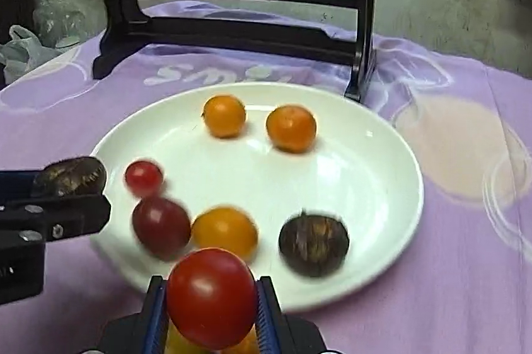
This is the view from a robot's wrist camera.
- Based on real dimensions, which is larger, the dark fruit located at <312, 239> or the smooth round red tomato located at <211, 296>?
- the dark fruit
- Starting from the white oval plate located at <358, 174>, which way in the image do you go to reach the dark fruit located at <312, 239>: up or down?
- down
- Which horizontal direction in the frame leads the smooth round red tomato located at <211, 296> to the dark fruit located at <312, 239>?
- right
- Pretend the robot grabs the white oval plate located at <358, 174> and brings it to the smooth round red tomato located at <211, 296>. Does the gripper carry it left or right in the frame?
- left
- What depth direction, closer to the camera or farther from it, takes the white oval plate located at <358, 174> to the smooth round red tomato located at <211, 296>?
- closer
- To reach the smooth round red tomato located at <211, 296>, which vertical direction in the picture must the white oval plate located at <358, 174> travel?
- down
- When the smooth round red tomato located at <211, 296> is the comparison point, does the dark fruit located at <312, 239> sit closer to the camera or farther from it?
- farther
